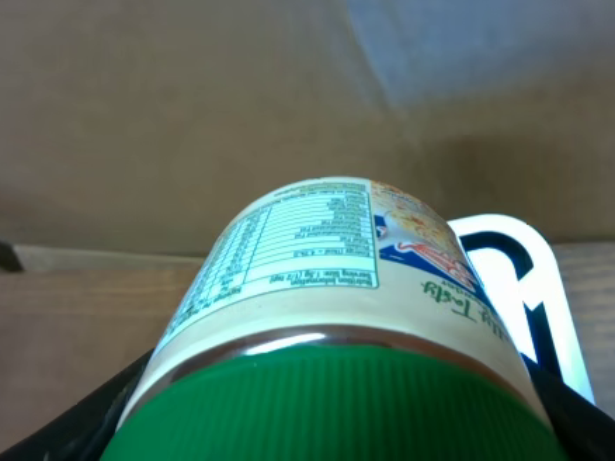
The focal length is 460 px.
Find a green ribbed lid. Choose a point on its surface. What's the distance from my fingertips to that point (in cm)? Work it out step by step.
Where the fingertips would meet: at (342, 373), depth ≈ 9.5 cm
Green ribbed lid: at (316, 402), depth ≈ 5.2 cm
Ahead = object depth − fingertip depth = 5.2 − 9.5 = -4.3 cm
Right of the fingertips ≈ -0.3 cm
Down from the fingertips ≈ -1.2 cm
Straight-line distance = √(ahead² + right² + down²) = √((-4.3)² + (-0.3)² + (-1.2)²) = 4.5 cm
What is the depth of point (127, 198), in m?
0.333
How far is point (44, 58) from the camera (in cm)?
21.8
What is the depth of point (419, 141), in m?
0.204
